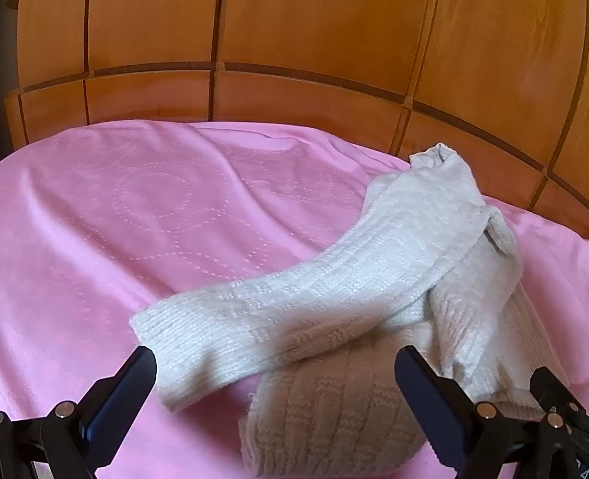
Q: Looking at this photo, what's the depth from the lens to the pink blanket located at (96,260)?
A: I'd estimate 20.7 centimeters.
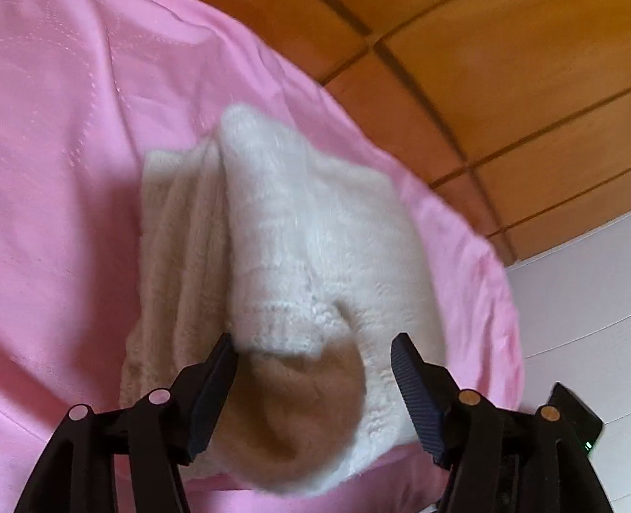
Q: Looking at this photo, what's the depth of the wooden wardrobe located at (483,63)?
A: I'd estimate 37.0 centimeters.
